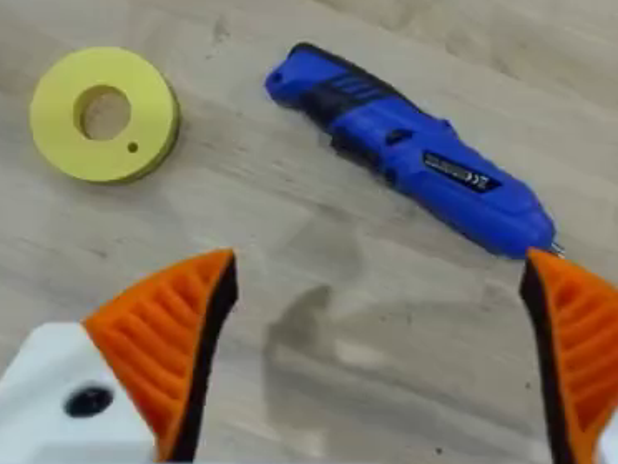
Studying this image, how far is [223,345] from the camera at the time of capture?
400 millimetres

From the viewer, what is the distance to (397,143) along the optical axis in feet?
1.217

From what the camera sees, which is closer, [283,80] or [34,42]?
[283,80]

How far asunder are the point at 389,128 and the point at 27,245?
24.5 centimetres

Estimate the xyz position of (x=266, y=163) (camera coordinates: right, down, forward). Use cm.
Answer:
(-2.8, -4.6, 41.3)

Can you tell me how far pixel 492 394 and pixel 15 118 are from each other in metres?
0.364

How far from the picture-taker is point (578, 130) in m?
0.412

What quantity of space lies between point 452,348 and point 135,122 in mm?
254

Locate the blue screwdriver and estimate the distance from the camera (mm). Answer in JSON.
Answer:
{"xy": [411, 147], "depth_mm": 370}

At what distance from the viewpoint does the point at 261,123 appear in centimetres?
41.6

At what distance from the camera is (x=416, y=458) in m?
0.390

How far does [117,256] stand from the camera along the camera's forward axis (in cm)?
40.8

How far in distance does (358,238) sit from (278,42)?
14.7 centimetres

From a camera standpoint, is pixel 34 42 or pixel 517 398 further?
pixel 34 42

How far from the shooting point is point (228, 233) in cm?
40.8

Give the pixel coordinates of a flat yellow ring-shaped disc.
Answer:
(105,113)

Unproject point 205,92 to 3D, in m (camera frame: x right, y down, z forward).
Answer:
(-0.070, -0.095, 0.419)

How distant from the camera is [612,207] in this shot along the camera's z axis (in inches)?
15.98
